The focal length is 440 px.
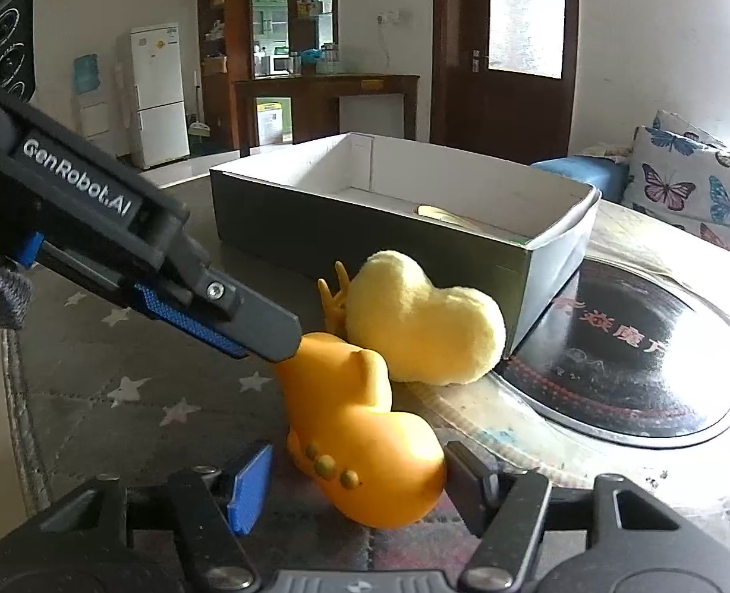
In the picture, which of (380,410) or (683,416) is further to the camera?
(683,416)

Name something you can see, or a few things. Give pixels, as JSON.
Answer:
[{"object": "dark round glass disc", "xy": [651, 371]}]

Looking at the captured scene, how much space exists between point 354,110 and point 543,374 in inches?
111.75

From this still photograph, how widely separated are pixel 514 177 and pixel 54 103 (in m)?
4.60

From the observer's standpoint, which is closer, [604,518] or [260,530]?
[604,518]

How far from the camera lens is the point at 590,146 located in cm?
175.9

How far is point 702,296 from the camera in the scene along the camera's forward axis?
324 mm

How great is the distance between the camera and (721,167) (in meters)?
1.10

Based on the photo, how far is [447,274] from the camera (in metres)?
0.24

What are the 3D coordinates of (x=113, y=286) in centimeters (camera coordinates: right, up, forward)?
(-10.4, 0.6, 16.3)

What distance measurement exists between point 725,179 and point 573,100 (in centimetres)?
85.7

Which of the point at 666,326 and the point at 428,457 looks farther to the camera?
the point at 666,326

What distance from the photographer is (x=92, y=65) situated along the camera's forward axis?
3263 millimetres

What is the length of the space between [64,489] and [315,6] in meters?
3.57

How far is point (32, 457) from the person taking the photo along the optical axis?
0.17 m

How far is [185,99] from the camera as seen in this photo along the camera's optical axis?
4.07 m

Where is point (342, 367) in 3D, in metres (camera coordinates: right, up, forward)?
(-0.007, -0.023, 0.140)

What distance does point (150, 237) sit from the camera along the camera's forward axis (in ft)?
0.33
